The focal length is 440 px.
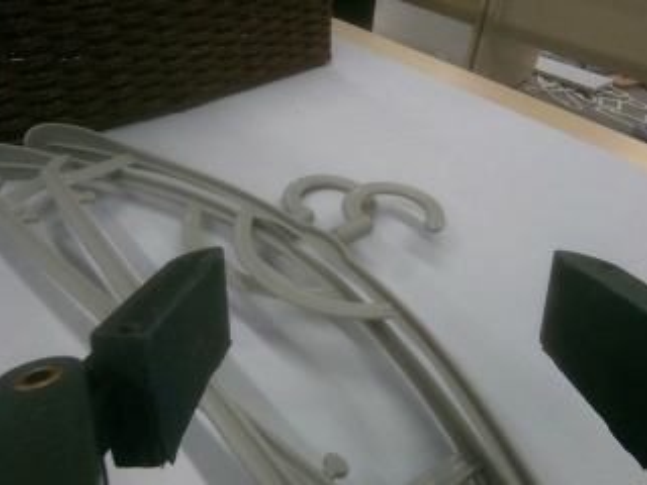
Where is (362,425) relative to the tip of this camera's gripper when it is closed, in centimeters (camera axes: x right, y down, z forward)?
(0.3, 7.5, 8.4)

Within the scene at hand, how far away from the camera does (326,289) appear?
9.35 inches

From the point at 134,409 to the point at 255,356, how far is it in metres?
0.156

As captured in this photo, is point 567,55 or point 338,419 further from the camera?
point 567,55

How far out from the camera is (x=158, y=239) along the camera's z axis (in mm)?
279

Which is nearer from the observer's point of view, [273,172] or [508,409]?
[508,409]

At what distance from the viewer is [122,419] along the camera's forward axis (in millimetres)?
68

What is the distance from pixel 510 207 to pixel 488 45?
1661 millimetres

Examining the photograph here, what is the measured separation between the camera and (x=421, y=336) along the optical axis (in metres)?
0.211

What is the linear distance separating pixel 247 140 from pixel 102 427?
0.323 m

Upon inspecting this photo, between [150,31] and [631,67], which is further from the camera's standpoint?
[631,67]

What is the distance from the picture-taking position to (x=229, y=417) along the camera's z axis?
7.32 inches

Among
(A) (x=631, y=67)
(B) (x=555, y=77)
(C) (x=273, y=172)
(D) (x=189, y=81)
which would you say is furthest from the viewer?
(B) (x=555, y=77)

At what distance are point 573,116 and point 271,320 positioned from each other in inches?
16.45

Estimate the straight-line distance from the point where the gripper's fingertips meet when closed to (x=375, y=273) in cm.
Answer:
15.2

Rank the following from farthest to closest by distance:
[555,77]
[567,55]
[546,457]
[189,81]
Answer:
[555,77]
[567,55]
[189,81]
[546,457]

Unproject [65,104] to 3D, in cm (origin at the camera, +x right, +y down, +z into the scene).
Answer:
(-19.5, -10.5, 34.2)

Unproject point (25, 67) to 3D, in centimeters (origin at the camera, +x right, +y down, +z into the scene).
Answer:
(-20.8, -12.2, 31.5)

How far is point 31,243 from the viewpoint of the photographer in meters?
0.266

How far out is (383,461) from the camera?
184mm

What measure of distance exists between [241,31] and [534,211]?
298mm

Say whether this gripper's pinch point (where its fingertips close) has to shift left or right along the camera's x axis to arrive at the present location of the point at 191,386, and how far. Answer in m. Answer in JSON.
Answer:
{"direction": "left", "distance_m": 0.038}

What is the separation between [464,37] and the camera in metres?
2.187

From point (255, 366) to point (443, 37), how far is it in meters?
2.424

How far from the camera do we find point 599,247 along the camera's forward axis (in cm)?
28.5

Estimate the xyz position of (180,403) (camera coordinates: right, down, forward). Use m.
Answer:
(-0.024, 0.027, 0.076)

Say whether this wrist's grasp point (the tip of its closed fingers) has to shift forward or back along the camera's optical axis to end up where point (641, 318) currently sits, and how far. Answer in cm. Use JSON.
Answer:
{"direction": "back", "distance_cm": 4.0}
